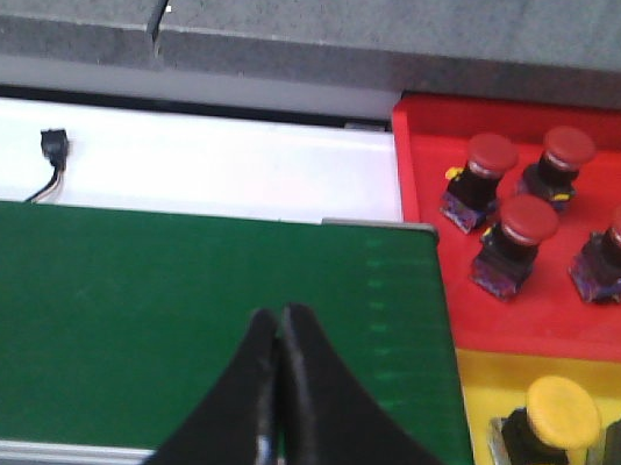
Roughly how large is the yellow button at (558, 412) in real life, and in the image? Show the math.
Actual size: about 3.6 cm
Edges: (527, 412), (598, 412)
Apparent size = 598 - 527 = 71 px
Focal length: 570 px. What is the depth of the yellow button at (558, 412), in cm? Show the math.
Depth = focal length * actual size / apparent size = 570 * 3.6 / 71 = 28.9 cm
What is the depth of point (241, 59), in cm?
49.0
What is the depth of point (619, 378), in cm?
37.3
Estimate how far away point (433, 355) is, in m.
0.32
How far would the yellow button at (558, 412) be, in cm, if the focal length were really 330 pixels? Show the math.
Depth = focal length * actual size / apparent size = 330 * 3.6 / 71 = 16.7 cm
